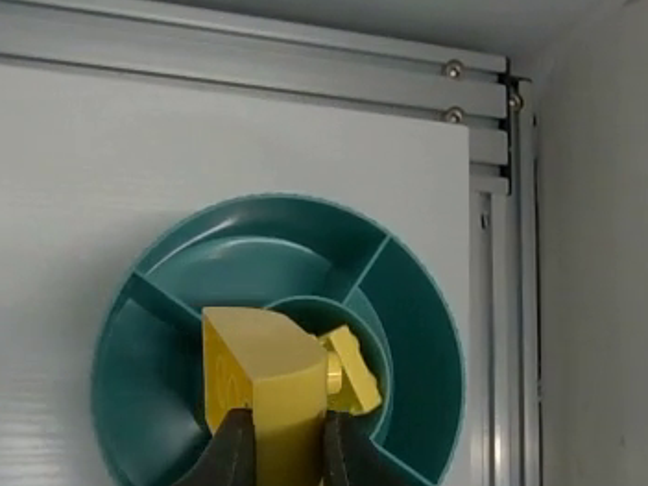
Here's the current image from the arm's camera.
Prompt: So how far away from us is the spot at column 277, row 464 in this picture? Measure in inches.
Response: 5.1in

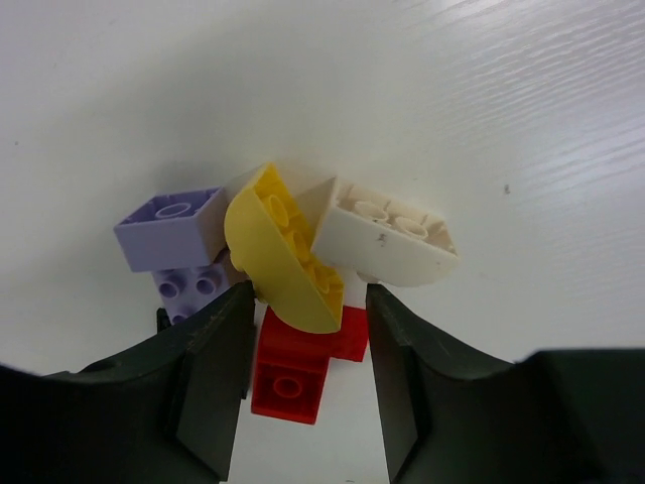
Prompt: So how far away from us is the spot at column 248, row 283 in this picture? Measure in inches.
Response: 5.6in

